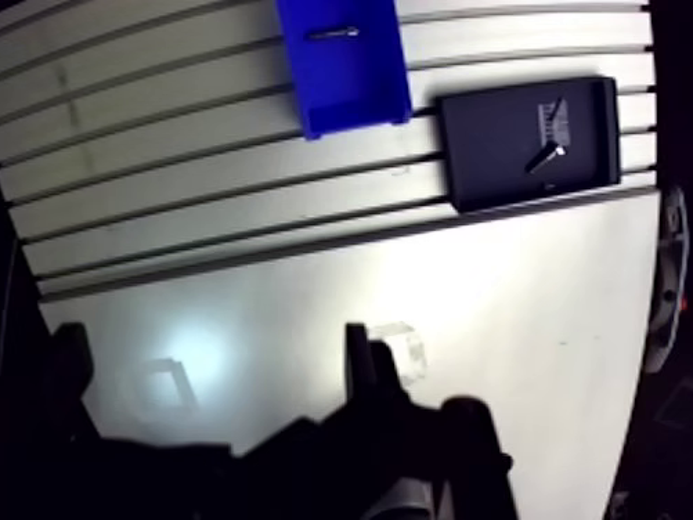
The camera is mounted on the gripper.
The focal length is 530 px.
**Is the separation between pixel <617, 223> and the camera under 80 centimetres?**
yes

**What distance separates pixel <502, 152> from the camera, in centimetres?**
The camera is 56.0 centimetres from pixel <502, 152>.

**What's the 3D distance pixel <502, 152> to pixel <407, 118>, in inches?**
Just about 5.5 inches.

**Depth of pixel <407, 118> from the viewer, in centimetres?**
The depth is 48.3 centimetres.

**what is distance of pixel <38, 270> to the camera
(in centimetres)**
57.3 centimetres from the camera.

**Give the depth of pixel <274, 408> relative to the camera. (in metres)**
I'd say 0.665 metres.

